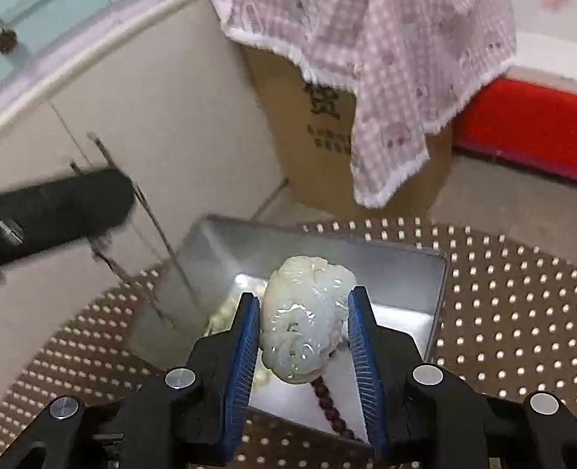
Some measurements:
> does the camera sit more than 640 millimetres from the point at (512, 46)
Yep
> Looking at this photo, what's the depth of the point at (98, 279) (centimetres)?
82.9 centimetres
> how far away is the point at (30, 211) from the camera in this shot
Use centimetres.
7.4 centimetres
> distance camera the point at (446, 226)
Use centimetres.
25.7 centimetres
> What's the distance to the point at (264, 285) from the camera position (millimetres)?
263 millimetres
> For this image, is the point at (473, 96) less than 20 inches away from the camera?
Nope
